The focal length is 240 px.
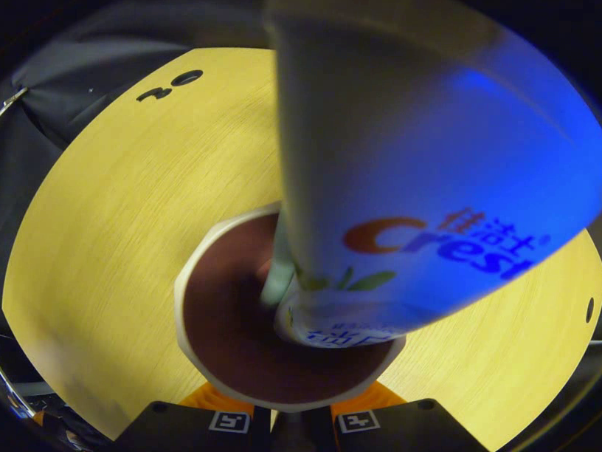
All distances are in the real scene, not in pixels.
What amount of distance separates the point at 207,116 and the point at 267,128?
0.09 metres

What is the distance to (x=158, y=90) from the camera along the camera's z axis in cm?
28.0

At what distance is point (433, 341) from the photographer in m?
0.16

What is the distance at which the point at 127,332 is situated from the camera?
0.16 metres

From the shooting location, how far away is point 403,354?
155 millimetres

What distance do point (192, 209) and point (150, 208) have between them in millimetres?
50

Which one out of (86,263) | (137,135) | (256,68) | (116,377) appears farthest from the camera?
(256,68)

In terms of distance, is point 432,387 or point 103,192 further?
point 103,192

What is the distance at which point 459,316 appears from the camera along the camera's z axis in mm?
163

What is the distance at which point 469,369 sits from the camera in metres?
0.14

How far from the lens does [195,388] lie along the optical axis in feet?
0.47

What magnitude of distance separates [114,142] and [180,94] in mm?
125

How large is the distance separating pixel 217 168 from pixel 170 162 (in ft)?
0.20

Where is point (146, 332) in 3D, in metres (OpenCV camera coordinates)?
(-0.139, 0.106, 0.160)

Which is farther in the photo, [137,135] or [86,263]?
[137,135]

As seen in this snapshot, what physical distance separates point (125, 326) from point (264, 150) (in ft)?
0.78

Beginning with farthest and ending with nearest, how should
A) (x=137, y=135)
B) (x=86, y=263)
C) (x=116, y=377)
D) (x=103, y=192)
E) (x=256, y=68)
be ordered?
(x=256, y=68) → (x=137, y=135) → (x=103, y=192) → (x=86, y=263) → (x=116, y=377)

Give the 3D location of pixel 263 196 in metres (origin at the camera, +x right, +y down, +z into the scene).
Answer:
(-0.033, -0.030, 0.204)

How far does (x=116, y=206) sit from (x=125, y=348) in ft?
0.56

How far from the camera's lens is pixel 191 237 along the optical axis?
0.627 ft

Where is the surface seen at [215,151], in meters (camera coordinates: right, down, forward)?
(-0.087, -0.089, 0.223)

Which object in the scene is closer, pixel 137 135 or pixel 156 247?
pixel 156 247

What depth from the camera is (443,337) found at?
0.16 meters
